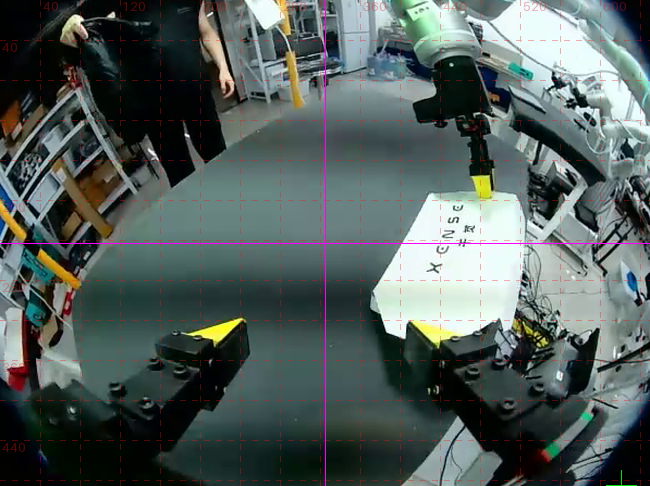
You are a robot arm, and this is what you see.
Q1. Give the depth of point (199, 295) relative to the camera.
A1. 30.1 cm

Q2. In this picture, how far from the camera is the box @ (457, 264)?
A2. 21.2 cm

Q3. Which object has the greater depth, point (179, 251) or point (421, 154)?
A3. Point (421, 154)

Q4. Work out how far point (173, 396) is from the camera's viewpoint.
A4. 4.5 cm

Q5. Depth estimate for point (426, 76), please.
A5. 311.2 cm

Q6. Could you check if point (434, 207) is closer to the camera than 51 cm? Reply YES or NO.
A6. YES

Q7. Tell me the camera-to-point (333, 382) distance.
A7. 22.7 cm

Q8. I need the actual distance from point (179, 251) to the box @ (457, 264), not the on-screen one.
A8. 42.1 cm

